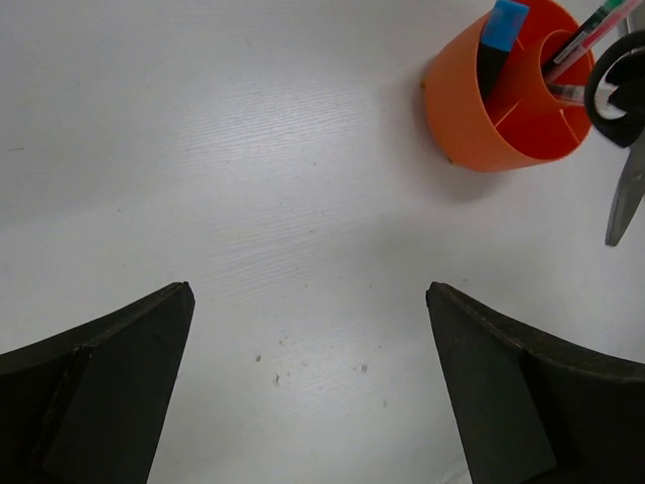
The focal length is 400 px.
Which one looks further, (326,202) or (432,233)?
(432,233)

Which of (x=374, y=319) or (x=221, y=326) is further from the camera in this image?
(x=374, y=319)

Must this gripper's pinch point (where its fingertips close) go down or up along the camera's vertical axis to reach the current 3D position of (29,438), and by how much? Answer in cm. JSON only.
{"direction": "down", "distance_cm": 1.7}

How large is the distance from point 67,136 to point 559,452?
35.6 cm

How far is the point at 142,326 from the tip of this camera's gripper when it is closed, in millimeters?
61

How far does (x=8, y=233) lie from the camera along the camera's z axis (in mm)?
289

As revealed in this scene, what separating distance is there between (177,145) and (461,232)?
29.9cm

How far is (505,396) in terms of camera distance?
0.088 metres

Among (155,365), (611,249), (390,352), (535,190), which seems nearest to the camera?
(155,365)

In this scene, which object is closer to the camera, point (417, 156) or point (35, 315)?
point (35, 315)

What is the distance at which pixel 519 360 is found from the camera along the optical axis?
8.1 cm

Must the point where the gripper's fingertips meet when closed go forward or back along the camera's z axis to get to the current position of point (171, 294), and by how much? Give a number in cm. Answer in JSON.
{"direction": "back", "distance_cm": 2.0}

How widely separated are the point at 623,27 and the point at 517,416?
0.657 m

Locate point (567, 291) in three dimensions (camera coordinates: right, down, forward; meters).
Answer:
(0.306, 0.056, 0.492)

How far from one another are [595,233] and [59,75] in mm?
604

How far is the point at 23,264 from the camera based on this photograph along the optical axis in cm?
29.3

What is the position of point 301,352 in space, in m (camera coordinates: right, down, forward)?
(-0.022, 0.098, 0.370)

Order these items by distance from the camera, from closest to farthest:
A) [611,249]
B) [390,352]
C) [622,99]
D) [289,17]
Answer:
[622,99] < [289,17] < [390,352] < [611,249]

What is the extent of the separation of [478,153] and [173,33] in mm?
288

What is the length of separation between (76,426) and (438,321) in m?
0.110

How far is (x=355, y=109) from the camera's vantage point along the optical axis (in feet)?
1.263

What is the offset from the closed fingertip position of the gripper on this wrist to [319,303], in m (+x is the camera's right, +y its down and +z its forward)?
(0.001, 0.036, 0.227)

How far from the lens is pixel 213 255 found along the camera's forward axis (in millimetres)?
341

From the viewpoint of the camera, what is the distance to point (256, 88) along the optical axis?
35.1cm

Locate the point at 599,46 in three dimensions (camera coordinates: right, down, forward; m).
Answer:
(0.355, -0.261, 0.506)

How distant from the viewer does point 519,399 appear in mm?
82

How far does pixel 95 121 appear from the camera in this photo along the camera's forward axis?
1.009 feet
